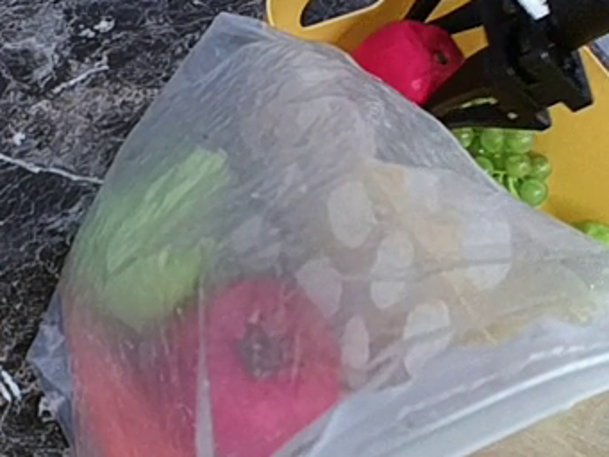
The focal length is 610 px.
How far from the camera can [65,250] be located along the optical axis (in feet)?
1.050

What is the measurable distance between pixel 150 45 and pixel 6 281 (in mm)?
192

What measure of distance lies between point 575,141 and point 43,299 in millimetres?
355

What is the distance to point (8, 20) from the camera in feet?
1.209

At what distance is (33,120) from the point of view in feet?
1.132

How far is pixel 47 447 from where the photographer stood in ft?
0.905

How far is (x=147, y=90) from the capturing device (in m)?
0.384

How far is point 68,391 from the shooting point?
290 mm

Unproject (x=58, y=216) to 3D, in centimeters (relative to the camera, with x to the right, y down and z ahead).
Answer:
(-13.9, -0.5, 32.6)

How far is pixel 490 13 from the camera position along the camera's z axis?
283mm

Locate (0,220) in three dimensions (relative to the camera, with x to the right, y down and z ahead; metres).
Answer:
(-0.169, -0.003, 0.314)

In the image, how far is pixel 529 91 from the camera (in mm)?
289

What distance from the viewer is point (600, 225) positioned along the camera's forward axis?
0.368 metres

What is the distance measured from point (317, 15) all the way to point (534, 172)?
0.203 m

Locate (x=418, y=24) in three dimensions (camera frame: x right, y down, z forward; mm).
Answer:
(71, -121, 352)
